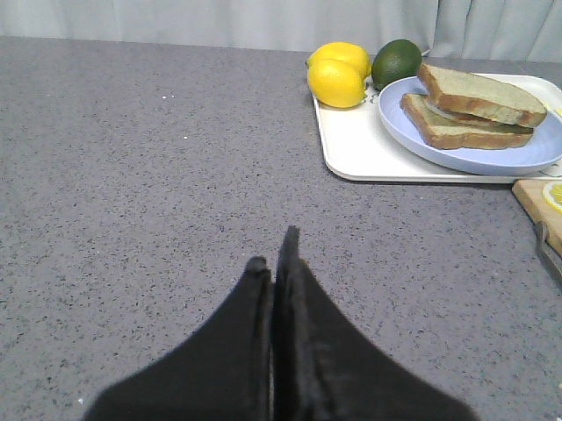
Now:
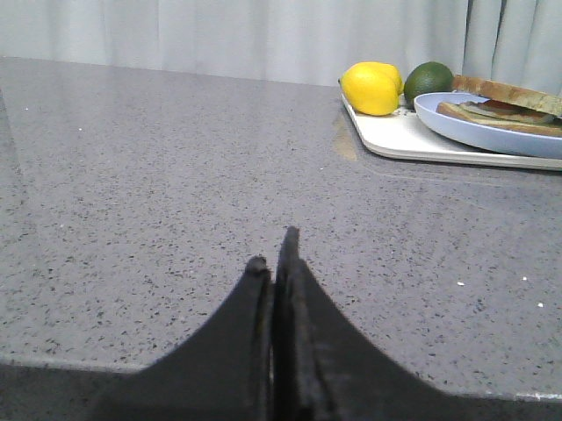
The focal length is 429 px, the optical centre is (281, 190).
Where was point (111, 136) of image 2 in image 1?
[80, 171]
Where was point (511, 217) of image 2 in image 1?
[448, 260]
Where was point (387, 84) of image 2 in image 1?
[351, 79]
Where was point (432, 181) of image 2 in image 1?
[384, 212]
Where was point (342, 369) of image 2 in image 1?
on the gripper
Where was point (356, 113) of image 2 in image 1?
[323, 107]
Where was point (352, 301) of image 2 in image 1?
hidden
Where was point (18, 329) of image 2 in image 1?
out of view
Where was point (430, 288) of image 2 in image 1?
hidden
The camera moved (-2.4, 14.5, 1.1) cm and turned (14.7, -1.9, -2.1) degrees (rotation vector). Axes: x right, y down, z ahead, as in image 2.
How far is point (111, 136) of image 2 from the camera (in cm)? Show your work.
Match in image 1: (80, 171)
Lens distortion: small
With the camera's turn undone = (80, 171) rotated by (-14.7, 1.9, 2.1) degrees = (92, 275)
Shift in y = 275 − 136 = 139 px
Pixels from centre = 275 − 190 = 85 px
Depth = (focal length × move down − pixels from centre × move ahead) ÷ shift = (429 × 14.5 − 85 × 1.1) ÷ 139 = (6220.5 − 93.5) ÷ 139 = 6127 ÷ 139 = 44.1 cm
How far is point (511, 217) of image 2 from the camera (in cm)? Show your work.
Match in image 1: (448, 260)
Lens distortion: small
With the camera's turn undone = (448, 260) rotated by (-14.7, 1.9, 2.1) degrees = (474, 390)
Shift in y = 390 − 217 = 173 px
Pixels from centre = 390 − 190 = 200 px
Depth = (focal length × move down − pixels from centre × move ahead) ÷ shift = (429 × 14.5 − 200 × 1.1) ÷ 173 = (6220.5 − 220) ÷ 173 = 6000.5 ÷ 173 = 34.7 cm
